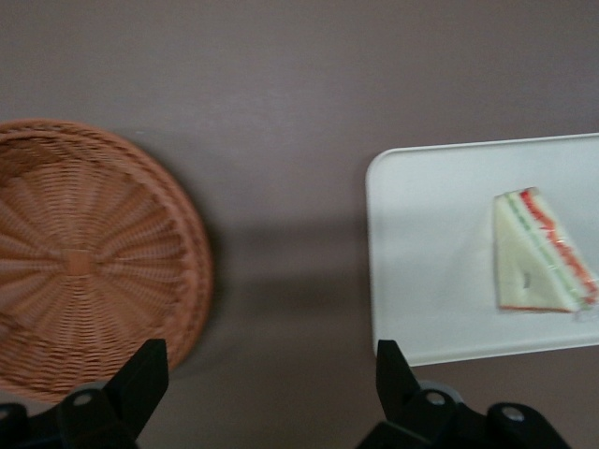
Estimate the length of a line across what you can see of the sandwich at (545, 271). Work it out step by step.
Physical size ≈ 12.6 cm
Edge pixels: (543, 200), (547, 311)
Size in pixels = sqrt((547 - 543)^2 + (311 - 200)^2) = 111 px
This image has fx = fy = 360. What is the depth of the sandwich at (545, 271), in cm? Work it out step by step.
Depth = focal length * physical size / size in pixels = 360 * 12.6 / 111 = 40.9 cm
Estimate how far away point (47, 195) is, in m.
0.381
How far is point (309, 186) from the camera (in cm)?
41.1
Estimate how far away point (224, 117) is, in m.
0.392
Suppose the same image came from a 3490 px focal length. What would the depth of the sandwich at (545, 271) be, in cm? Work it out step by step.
Depth = focal length * physical size / size in pixels = 3490 * 12.6 / 111 = 396.2 cm
